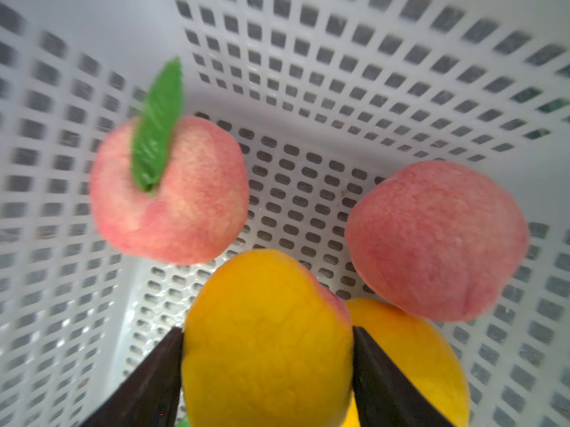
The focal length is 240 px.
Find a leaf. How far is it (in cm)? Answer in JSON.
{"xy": [157, 128], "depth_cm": 9.3}
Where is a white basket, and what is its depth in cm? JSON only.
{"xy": [402, 74], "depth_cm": 9.6}
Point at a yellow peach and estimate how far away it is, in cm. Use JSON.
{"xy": [267, 351], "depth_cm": 7.4}
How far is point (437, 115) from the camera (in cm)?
10.9
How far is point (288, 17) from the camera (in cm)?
9.0
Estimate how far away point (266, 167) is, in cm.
16.1
